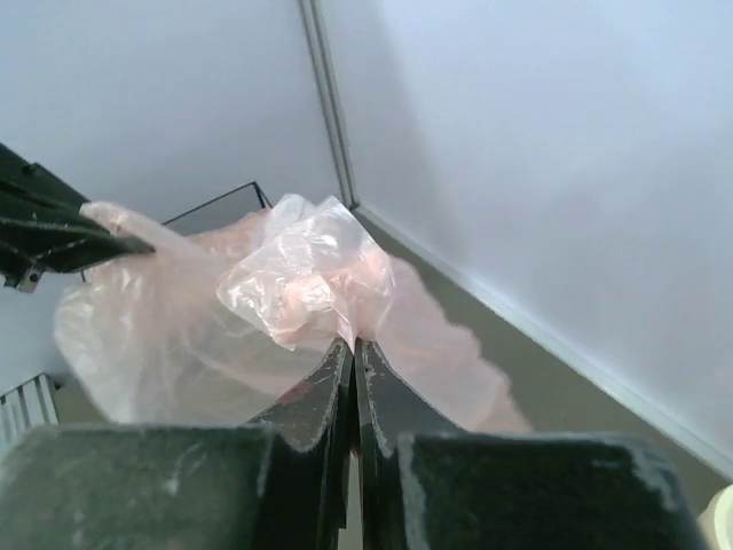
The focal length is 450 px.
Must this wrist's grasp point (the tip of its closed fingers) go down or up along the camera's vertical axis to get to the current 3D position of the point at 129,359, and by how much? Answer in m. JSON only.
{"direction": "down", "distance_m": 0.026}

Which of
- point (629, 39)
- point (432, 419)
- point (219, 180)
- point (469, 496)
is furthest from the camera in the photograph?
point (219, 180)

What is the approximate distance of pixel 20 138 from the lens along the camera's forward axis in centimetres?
64.3

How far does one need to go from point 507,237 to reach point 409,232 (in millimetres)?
284

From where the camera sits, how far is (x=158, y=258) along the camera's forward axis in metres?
0.29

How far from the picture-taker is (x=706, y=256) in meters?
0.48

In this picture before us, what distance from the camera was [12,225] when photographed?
264 millimetres

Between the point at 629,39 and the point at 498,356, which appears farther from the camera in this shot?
the point at 498,356

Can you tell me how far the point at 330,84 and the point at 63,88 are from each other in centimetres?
45.1

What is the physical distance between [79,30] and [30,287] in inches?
19.82

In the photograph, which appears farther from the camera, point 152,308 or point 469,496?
point 152,308

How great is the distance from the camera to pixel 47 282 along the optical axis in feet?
2.51

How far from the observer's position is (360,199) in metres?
1.08

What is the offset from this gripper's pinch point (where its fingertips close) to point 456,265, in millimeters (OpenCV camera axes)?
(181, -47, 734)

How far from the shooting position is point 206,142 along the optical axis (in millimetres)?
813

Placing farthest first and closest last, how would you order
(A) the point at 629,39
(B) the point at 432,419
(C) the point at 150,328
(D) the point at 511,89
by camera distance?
(D) the point at 511,89 > (A) the point at 629,39 > (C) the point at 150,328 > (B) the point at 432,419

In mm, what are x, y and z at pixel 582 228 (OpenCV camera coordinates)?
(285, -66, 590)

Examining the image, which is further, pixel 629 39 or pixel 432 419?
pixel 629 39

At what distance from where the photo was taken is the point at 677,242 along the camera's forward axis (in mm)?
494

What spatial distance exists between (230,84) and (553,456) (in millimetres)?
870

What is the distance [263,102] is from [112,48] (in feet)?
0.85

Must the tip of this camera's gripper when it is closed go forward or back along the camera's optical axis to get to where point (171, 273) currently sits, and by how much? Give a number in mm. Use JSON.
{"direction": "forward", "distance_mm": 140}

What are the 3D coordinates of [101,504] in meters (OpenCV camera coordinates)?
(-0.018, 0.015, 0.030)

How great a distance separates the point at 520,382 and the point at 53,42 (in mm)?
834

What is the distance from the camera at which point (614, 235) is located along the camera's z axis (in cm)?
55.6

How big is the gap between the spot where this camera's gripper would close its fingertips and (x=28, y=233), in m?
0.25

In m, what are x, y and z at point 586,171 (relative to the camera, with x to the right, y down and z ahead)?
(0.268, -0.130, 0.541)
